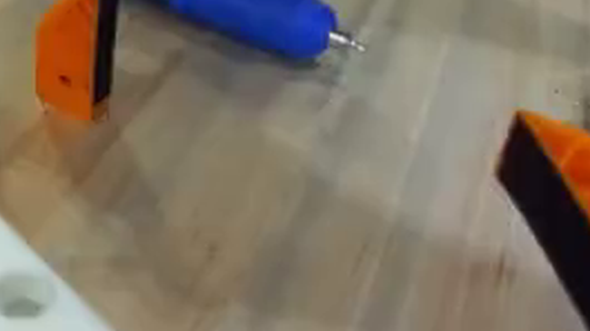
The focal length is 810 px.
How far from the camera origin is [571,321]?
1.332ft

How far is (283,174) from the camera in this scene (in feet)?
1.43

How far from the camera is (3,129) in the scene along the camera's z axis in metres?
0.41

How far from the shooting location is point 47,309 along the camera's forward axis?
0.13 metres

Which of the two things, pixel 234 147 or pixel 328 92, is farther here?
pixel 328 92

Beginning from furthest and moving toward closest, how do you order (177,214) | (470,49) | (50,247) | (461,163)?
(470,49) > (461,163) > (177,214) > (50,247)

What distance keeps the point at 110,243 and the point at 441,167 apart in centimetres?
19.5

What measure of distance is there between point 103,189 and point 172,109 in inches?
3.08

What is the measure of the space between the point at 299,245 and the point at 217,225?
4.0 centimetres

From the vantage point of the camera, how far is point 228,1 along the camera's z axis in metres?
0.50

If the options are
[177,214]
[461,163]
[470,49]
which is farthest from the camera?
[470,49]

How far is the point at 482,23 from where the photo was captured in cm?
60.7

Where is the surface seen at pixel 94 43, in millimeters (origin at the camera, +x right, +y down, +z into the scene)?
(-102, -63, 405)

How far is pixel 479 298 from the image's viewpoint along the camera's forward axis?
1.320 ft

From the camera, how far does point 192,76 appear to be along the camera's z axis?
48.4cm

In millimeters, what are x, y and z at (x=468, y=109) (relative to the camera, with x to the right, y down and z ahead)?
(102, -34, 519)

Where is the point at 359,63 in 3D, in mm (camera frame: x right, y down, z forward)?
(40, -66, 533)

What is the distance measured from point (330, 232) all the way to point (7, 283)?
11.24 inches

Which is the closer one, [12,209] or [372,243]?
[12,209]

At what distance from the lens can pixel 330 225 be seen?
1.364 feet

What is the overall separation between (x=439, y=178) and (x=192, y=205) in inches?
5.50

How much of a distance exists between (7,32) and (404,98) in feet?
0.81

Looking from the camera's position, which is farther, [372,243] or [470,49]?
[470,49]
